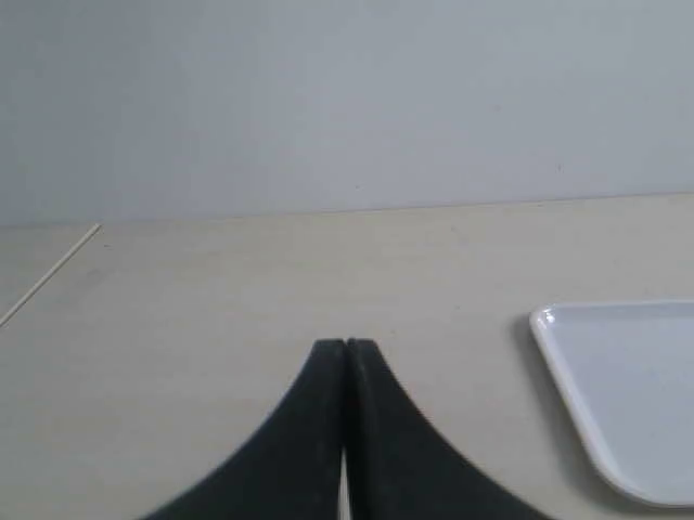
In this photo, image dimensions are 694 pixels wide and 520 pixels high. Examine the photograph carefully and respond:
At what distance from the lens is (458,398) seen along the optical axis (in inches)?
15.32

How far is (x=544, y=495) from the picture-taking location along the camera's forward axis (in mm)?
316

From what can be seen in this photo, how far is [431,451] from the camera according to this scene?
75mm

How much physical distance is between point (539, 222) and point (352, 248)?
0.222 meters

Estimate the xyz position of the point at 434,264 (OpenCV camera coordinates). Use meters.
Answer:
(0.094, 0.030, 0.559)

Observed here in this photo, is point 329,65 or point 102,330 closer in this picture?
point 102,330

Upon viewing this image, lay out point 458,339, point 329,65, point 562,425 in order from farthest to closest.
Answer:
point 329,65
point 458,339
point 562,425

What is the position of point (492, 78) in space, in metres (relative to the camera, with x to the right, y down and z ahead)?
(0.167, -0.178, 0.606)

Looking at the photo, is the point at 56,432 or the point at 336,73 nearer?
the point at 56,432

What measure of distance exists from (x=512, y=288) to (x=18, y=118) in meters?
0.588

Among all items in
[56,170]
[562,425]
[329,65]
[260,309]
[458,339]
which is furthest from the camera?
[56,170]

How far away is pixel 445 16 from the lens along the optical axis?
574mm

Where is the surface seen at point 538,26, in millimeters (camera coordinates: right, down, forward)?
(208, -225, 578)

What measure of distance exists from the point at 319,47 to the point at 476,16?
0.171 meters

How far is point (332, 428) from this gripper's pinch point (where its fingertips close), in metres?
0.039

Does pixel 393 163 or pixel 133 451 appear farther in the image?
pixel 393 163

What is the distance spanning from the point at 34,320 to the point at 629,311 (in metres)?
0.549

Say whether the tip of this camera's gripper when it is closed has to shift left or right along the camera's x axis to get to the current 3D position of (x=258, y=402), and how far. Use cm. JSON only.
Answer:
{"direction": "left", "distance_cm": 6.6}

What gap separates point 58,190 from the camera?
0.684m

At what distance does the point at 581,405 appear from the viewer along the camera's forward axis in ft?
1.219

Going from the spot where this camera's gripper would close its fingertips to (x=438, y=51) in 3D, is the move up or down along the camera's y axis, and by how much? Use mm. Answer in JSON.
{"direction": "up", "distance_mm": 235}

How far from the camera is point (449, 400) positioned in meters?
0.388

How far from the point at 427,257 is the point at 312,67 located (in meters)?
0.248

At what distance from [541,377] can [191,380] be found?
0.887 feet

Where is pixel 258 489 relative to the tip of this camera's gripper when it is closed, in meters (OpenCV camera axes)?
(-0.012, -0.002, -0.056)

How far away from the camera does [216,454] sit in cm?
36.1

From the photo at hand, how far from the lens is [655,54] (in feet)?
1.943
